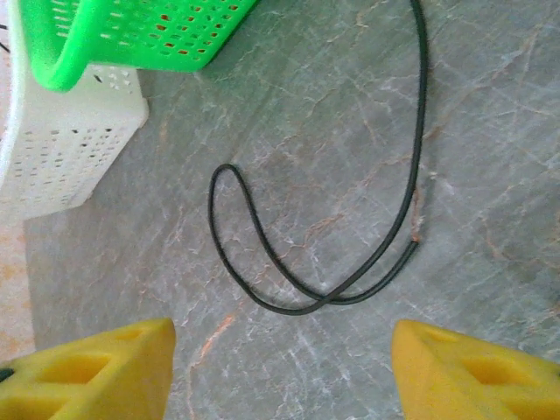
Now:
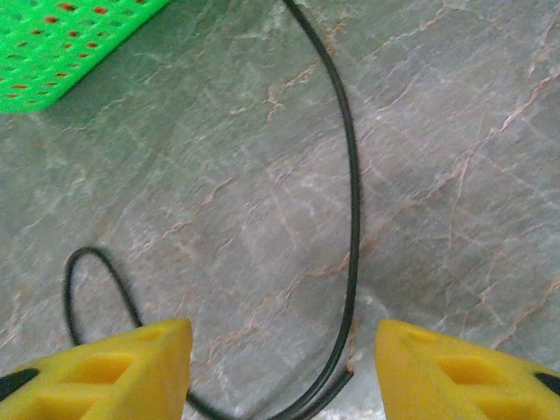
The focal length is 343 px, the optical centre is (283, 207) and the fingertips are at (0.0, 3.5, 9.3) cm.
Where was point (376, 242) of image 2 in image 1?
[443, 127]
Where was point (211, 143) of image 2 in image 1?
[312, 69]
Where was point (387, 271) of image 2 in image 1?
[453, 152]
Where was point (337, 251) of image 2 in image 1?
[408, 140]
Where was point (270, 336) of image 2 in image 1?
[352, 220]
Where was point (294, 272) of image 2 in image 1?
[373, 163]
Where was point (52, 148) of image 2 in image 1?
[207, 96]
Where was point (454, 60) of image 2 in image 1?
out of view
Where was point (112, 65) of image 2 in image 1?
[246, 26]
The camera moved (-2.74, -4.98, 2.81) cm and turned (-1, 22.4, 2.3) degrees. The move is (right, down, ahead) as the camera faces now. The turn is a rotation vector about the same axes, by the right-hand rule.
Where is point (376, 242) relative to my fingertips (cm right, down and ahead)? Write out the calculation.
Match in image 1: (443, 127)
Lens distortion: small
Corrected for the turn = (443, 127) rotated by (1, -22.4, -2.3) degrees = (296, 125)
Shift in y = 125 − 242 = -117 px
Pixels from centre = 125 − 207 = -82 px
Depth = (focal length × move down − pixels from centre × move ahead) ÷ shift = (343 × (-4.98) − (-82) × 2.81) ÷ (-117) = (-1708.14 − (-230.42)) ÷ (-117) = -1477.72 ÷ (-117) = 12.6 cm
Right of the camera = (x − centre x) × depth ÷ focal length = (376 − 283) × 12.6 ÷ 343 = 3.4 cm
Down from the camera = (y − centre y) × depth ÷ focal length = (242 − 207) × 12.6 ÷ 343 = 1.3 cm
From the fingertips = (right, down, depth) − fingertips = (3.4, 1.3, 12.6) − (0.0, 3.5, 9.3) = (3.4, -2.2, 3.3) cm
Would the fingertips close on that exact spot? no
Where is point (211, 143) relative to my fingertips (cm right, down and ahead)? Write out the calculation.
Match in image 1: (312, 69)
Lens distortion: small
Corrected for the turn = (312, 69) rotated by (1, -22.4, -2.3) degrees = (168, 57)
Shift in y = 57 − 143 = -86 px
Pixels from centre = 57 − 207 = -150 px
Depth = (focal length × move down − pixels from centre × move ahead) ÷ shift = (343 × (-4.98) − (-150) × 2.81) ÷ (-86) = (-1708.14 − (-421.5)) ÷ (-86) = -1286.64 ÷ (-86) = 15.0 cm
Right of the camera = (x − centre x) × depth ÷ focal length = (211 − 283) × 15.0 ÷ 343 = -3.1 cm
Down from the camera = (y − centre y) × depth ÷ focal length = (143 − 207) × 15.0 ÷ 343 = -2.8 cm
From the fingertips = (right, down, depth) − fingertips = (-3.1, -2.8, 15.0) − (0.0, 3.5, 9.3) = (-3.1, -6.3, 5.7) cm
Would the fingertips close on that exact spot? no
